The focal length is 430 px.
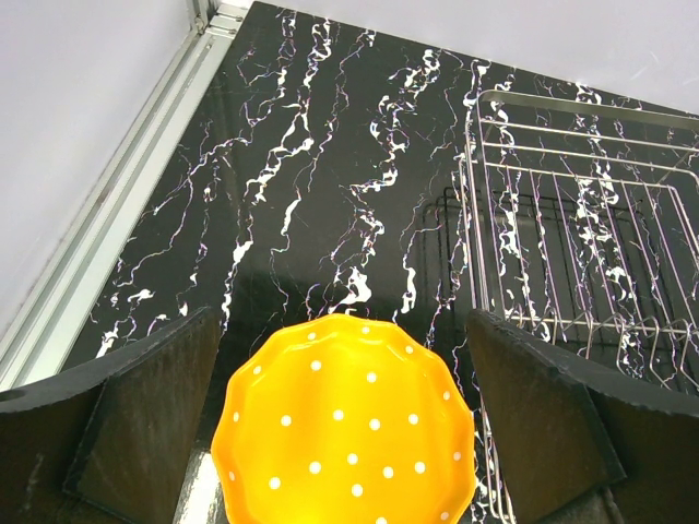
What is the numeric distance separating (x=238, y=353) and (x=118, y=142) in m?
0.322

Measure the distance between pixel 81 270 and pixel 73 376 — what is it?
39.5cm

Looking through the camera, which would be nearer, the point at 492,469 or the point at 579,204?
the point at 492,469

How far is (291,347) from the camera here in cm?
35.6

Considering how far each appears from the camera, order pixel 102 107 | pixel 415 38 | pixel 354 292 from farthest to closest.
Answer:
1. pixel 415 38
2. pixel 102 107
3. pixel 354 292

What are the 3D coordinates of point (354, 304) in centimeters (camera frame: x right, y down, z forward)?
(0.3, 3.8, 42.6)

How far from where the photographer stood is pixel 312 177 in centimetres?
48.9

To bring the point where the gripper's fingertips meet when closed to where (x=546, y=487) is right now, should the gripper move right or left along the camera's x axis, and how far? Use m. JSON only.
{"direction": "right", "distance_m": 0.044}

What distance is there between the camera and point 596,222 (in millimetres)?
515

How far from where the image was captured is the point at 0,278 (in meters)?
0.395

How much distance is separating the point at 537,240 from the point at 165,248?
1.340ft

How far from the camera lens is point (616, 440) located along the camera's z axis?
69 millimetres

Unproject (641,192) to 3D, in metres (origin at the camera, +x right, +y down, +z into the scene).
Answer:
(0.378, -0.096, 0.549)

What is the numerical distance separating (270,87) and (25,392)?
53.4cm

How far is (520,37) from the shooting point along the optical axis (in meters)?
0.591

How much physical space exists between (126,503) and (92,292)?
37.3cm

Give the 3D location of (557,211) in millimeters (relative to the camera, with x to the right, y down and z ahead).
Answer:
(251, -67, 515)

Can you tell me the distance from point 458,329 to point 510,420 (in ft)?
1.066

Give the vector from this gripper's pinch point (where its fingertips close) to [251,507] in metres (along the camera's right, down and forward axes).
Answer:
(-0.067, 0.148, 0.143)

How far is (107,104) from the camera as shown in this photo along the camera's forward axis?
0.485m

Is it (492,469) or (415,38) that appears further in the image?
(415,38)

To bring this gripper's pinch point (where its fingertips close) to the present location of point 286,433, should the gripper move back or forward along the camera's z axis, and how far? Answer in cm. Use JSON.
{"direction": "forward", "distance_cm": 17.4}

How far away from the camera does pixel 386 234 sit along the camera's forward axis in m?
0.468

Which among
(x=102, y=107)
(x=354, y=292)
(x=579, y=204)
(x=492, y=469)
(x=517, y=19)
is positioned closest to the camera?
(x=492, y=469)

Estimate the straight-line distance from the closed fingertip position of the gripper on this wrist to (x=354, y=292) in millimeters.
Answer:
283

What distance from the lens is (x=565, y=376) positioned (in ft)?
0.283

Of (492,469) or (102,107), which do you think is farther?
(102,107)
